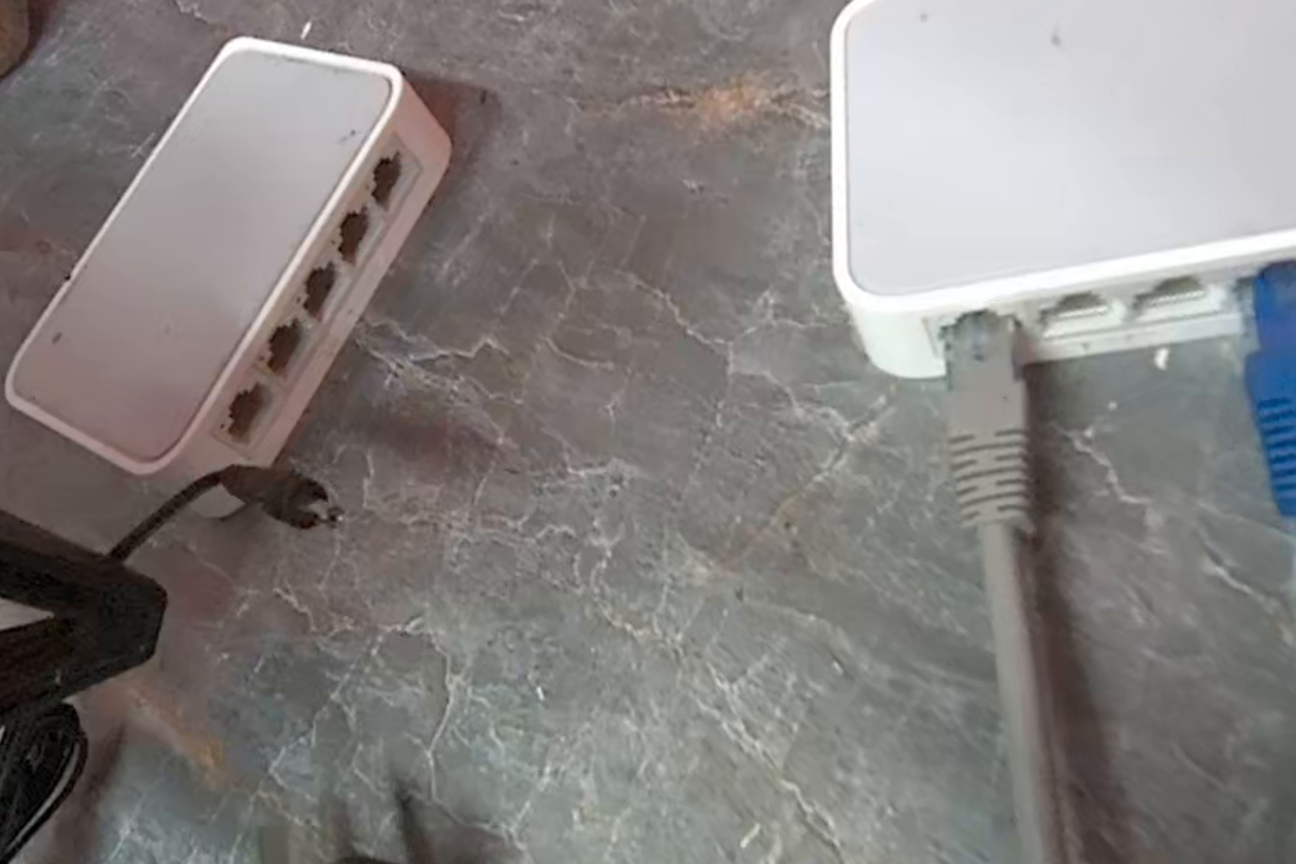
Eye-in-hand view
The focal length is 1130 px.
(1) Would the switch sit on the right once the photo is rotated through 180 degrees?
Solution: yes
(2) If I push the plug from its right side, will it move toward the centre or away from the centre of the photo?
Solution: away from the centre
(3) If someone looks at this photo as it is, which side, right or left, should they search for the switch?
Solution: left
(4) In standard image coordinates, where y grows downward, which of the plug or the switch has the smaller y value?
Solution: the switch
